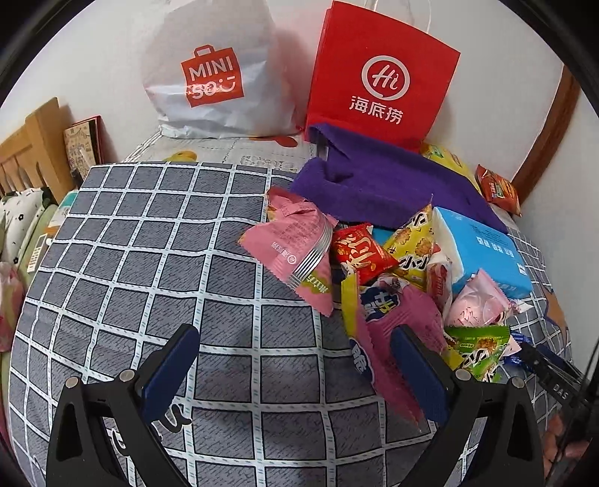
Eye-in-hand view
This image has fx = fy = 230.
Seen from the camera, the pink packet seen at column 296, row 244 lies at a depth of 6.1 inches.
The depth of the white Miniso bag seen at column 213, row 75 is 9.5 inches.
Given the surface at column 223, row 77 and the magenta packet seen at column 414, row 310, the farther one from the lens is the surface at column 223, row 77.
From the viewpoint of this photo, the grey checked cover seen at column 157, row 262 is 6.7 inches away.
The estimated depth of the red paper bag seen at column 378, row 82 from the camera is 10.9 inches.
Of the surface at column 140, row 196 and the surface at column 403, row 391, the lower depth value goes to the surface at column 403, row 391.
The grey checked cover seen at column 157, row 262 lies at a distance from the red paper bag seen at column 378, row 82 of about 15.8 inches.
